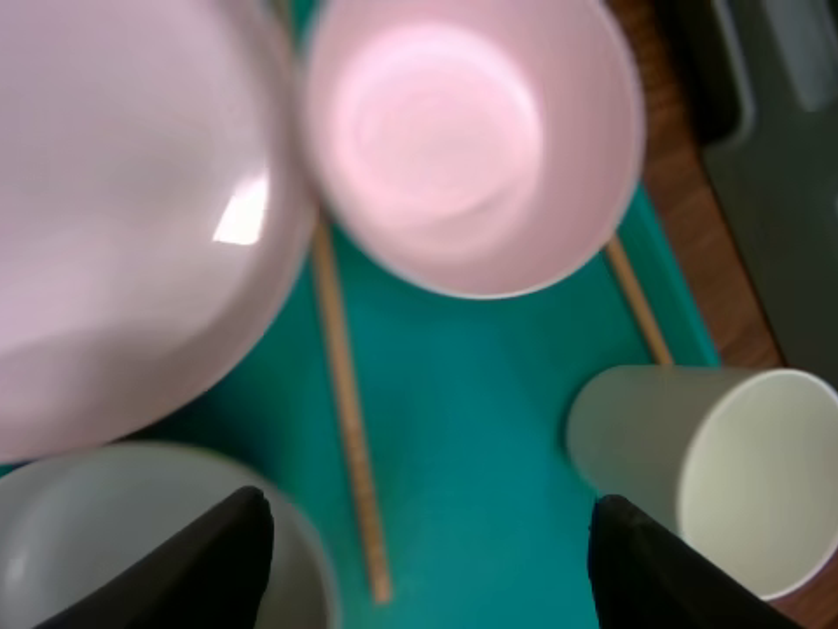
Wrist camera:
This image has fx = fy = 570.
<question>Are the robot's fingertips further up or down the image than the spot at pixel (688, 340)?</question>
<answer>down</answer>
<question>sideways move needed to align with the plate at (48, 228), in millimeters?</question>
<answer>left 129mm</answer>
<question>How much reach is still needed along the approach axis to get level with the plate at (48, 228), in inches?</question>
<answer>approx. 4in</answer>
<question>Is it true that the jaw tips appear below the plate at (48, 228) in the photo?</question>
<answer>yes</answer>
